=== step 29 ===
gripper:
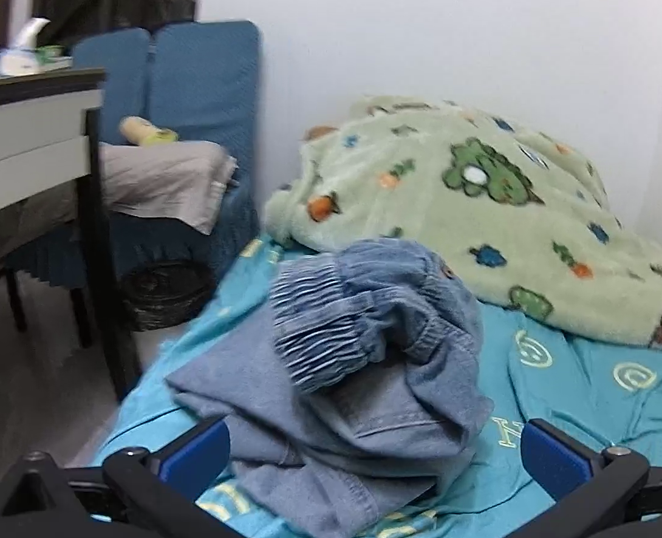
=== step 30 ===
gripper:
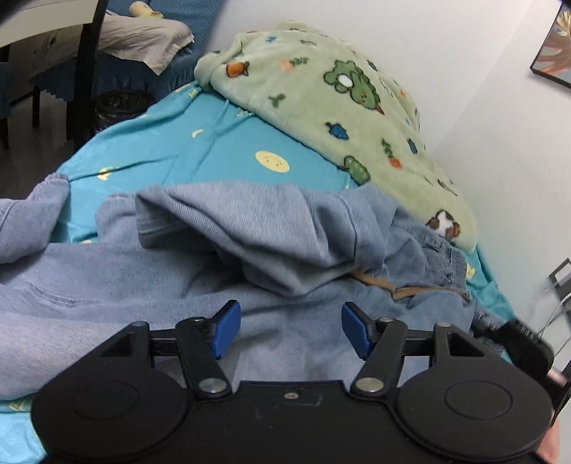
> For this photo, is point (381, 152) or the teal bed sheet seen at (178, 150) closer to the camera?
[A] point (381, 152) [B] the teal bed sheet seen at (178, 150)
[B]
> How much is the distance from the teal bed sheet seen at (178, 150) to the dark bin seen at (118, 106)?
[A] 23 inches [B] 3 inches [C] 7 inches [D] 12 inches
[A]
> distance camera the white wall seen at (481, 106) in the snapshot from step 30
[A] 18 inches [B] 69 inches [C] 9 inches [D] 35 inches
[D]
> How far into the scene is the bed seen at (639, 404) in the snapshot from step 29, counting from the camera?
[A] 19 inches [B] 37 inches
[A]
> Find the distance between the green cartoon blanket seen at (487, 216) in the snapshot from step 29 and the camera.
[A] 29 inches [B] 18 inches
[A]
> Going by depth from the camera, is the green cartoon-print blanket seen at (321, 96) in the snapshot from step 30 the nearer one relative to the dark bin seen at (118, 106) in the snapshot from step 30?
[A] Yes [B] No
[A]
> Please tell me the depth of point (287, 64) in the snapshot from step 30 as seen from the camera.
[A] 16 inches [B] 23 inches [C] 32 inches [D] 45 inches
[B]
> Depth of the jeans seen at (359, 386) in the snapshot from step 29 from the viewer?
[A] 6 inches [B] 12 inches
[B]
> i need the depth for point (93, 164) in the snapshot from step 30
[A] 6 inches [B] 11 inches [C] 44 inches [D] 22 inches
[B]
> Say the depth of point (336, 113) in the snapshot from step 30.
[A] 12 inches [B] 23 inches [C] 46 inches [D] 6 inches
[B]
